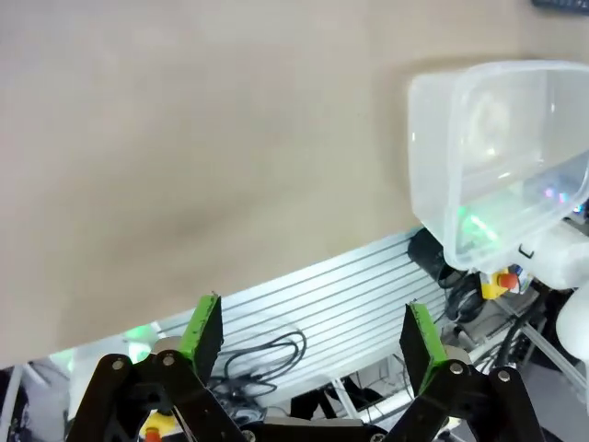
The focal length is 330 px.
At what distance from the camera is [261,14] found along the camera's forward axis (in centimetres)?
24.2

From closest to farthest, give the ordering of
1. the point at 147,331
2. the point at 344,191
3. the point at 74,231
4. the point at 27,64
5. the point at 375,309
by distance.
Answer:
the point at 27,64 → the point at 74,231 → the point at 344,191 → the point at 147,331 → the point at 375,309

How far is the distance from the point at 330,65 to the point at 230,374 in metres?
0.591

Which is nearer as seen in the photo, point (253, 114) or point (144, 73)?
point (144, 73)

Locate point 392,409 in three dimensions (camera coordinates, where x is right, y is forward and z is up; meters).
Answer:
(0.247, 0.730, -0.462)

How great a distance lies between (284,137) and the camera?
30.2 centimetres

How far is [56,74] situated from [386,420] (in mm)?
917

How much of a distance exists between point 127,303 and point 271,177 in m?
0.209

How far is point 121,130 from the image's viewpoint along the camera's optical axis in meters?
0.251

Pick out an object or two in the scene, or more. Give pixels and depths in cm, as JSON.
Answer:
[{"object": "empty tub", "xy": [497, 157], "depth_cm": 40.2}]

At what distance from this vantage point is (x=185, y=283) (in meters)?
0.342

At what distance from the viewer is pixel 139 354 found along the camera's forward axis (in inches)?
19.68

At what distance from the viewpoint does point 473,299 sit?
2.459 ft

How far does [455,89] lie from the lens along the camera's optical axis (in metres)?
0.221

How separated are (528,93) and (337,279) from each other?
1.492 feet

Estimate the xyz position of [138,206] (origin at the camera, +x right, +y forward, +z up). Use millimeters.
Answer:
(-145, 288, 18)

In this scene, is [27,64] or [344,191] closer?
[27,64]

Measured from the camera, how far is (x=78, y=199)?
0.264 meters
